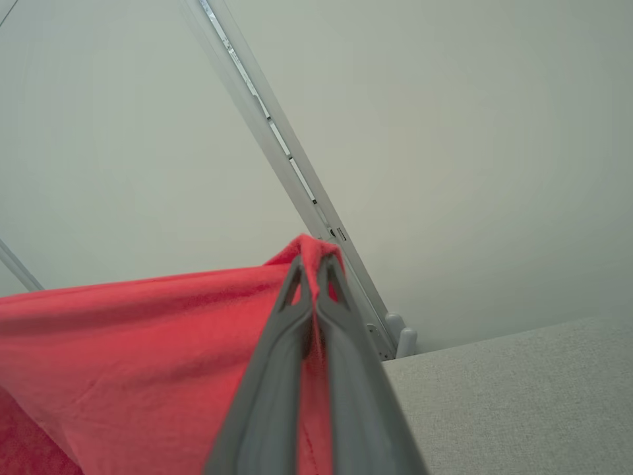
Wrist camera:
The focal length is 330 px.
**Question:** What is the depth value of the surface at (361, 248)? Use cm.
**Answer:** 73.9 centimetres.

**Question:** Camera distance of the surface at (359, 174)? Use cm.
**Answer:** I'd estimate 66.5 centimetres.

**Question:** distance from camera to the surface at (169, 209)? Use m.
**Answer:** 0.773 metres from the camera.

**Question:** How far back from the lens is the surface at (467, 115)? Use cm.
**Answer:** Depth: 58.0 centimetres.

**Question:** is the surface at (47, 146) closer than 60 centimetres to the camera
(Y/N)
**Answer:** N

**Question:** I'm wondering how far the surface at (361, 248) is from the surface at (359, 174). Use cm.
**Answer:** Around 17.0 centimetres, point to point.

